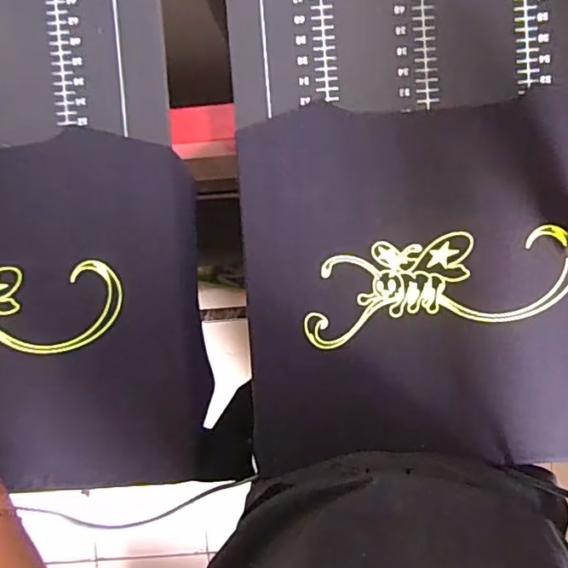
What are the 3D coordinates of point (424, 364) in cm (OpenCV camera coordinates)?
(14.6, 8.4, 56.1)

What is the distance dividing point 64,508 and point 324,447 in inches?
47.95

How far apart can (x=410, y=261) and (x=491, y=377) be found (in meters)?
0.15

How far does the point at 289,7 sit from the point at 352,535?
51.1cm

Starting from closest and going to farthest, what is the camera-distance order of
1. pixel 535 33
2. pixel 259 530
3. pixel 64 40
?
1. pixel 259 530
2. pixel 535 33
3. pixel 64 40

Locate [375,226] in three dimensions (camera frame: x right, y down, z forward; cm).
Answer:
(9.7, -5.8, 58.0)

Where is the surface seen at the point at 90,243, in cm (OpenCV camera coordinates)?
(-20.1, -3.9, 62.7)

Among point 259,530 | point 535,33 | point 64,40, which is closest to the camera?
point 259,530

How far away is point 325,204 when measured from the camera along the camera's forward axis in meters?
0.59

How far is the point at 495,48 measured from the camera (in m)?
0.56

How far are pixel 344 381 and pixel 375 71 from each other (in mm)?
315

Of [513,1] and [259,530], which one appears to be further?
[513,1]

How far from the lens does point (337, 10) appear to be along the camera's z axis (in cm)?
59.8

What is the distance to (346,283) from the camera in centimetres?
57.3

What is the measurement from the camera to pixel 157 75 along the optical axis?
630mm

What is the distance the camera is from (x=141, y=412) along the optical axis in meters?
0.62

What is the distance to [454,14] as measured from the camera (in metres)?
0.57

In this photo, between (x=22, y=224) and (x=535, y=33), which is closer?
(x=535, y=33)

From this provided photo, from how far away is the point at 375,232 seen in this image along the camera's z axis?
1.902 feet

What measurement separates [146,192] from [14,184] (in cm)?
14.7

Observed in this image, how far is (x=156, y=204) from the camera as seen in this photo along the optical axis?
0.62 m

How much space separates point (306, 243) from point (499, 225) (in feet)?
0.64

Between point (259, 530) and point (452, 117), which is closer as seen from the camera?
point (259, 530)
